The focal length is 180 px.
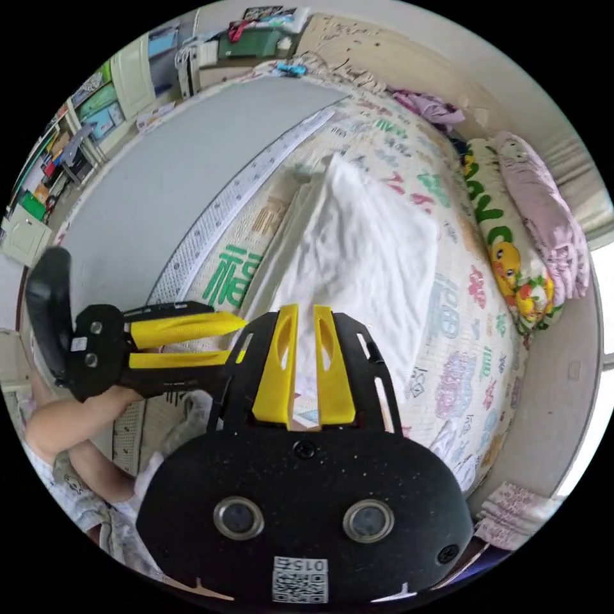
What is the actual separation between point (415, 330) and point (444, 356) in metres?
0.165

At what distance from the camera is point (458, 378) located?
0.335 m

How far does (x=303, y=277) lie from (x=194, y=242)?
0.666ft

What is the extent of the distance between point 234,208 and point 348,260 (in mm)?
229

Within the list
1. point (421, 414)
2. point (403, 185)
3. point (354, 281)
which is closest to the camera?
point (354, 281)

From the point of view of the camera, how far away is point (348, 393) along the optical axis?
0.066 m

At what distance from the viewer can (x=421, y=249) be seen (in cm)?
27.8

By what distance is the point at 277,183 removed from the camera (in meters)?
0.314

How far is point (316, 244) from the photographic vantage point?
0.810ft

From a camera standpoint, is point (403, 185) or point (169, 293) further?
point (403, 185)

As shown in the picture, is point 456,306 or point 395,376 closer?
point 395,376

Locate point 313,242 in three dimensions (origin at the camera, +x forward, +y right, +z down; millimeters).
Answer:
(248, 12, -96)

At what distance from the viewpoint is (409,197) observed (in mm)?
389

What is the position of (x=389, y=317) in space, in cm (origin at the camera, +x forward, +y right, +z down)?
(25.2, 12.7, 1.2)

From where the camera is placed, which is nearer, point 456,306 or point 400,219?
point 400,219

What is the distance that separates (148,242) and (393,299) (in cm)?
43.5

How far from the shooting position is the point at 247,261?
28.3 cm

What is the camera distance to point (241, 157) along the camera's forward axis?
30.4 cm

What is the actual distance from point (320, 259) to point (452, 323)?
367 millimetres

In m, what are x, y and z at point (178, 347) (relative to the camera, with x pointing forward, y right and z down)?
(0.242, -0.201, 0.060)

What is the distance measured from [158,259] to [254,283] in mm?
183

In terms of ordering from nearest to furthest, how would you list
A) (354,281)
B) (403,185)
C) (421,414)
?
(354,281) < (421,414) < (403,185)

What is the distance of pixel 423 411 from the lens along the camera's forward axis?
0.302 metres
